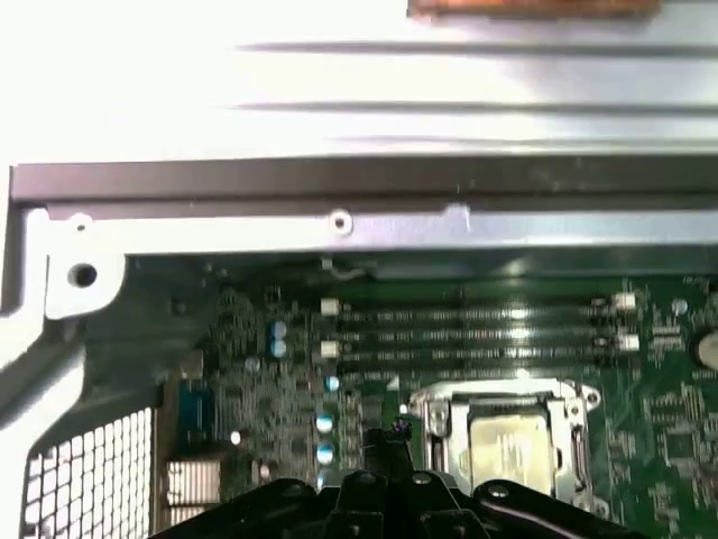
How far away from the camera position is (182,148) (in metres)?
0.26

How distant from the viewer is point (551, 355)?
233mm

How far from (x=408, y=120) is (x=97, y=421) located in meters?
0.22

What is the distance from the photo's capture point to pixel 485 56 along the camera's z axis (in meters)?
0.27

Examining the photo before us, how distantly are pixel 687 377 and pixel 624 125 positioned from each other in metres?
0.15

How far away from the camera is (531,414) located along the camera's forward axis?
224mm

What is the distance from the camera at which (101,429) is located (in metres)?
0.15

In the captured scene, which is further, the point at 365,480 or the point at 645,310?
the point at 645,310

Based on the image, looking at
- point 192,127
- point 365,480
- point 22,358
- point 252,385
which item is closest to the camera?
point 22,358

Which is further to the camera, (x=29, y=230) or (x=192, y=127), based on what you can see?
(x=192, y=127)

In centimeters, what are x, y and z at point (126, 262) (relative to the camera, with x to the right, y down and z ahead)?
(-4.5, -0.3, 8.6)

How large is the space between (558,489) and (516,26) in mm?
268

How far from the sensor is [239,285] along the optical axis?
0.23 meters

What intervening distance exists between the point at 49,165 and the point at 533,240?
3.78 inches

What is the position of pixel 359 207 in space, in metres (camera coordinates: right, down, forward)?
(0.000, -0.013, 0.087)

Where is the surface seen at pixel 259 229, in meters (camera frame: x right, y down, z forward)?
(-0.019, -0.009, 0.086)

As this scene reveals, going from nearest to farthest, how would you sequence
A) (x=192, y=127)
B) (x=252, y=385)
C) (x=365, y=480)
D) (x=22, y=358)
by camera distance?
1. (x=22, y=358)
2. (x=365, y=480)
3. (x=252, y=385)
4. (x=192, y=127)

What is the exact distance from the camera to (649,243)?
3.49 inches

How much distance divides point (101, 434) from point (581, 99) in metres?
0.30

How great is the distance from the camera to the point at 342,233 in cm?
8.6

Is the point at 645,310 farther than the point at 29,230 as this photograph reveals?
Yes

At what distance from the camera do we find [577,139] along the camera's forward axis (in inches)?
10.42

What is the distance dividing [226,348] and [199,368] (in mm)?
27
